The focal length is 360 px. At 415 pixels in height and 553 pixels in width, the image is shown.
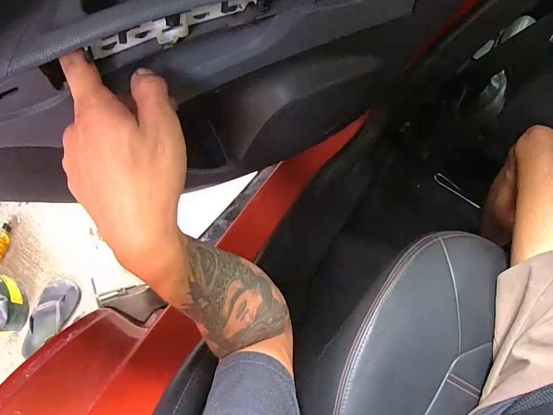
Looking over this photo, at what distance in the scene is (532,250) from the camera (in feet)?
1.189

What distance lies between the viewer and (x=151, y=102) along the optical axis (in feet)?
0.632

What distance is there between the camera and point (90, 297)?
2.815 feet

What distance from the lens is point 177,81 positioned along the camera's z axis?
25.1 centimetres

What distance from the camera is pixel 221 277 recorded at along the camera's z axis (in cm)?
26.0

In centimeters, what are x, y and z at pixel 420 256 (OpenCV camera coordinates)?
(16.4, 5.5, 38.9)

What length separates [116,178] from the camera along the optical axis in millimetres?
175

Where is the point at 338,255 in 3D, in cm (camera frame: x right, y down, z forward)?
(11.6, 9.1, 67.3)

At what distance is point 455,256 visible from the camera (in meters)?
0.403

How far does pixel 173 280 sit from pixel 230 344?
0.128 m

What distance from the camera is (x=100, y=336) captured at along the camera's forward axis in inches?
13.62

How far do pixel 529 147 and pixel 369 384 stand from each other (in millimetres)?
383

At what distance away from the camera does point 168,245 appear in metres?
0.191

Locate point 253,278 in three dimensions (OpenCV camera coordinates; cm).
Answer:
(-2.0, 5.9, 30.1)
